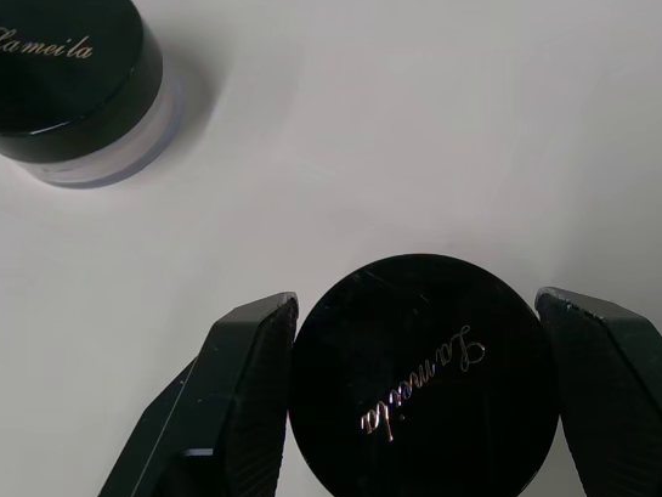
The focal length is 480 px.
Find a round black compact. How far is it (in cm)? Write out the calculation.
Position in the image: (424, 394)
Edge pixels: (292, 393), (555, 393)
Span in the image = 555 - 292 = 263 px
True span ≈ 4.5 cm
Distance from the camera = focal length × true span / span in the image = 480 × 4.5 / 263 = 8.2 cm
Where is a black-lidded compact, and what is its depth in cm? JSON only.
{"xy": [84, 94], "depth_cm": 11.9}
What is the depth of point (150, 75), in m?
0.127
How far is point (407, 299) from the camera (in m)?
0.085
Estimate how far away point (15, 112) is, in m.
0.114
